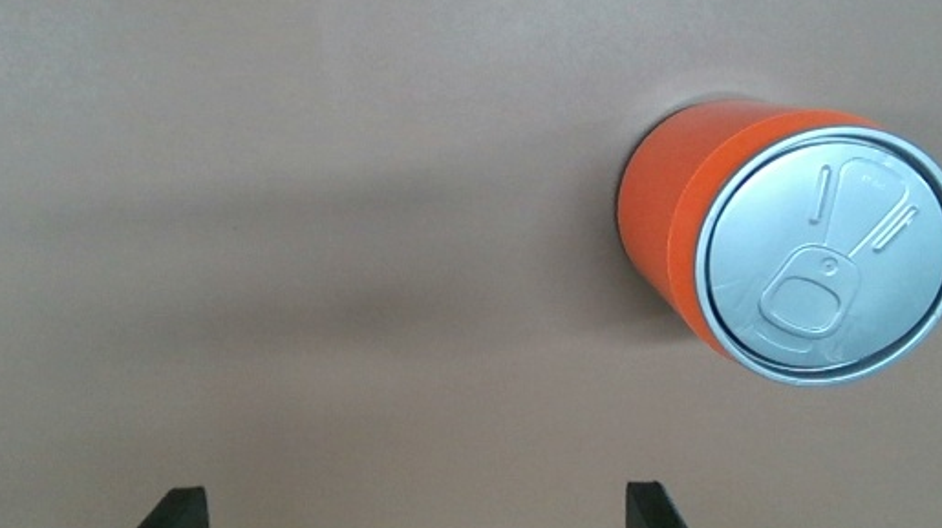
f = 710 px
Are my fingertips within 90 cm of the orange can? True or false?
True

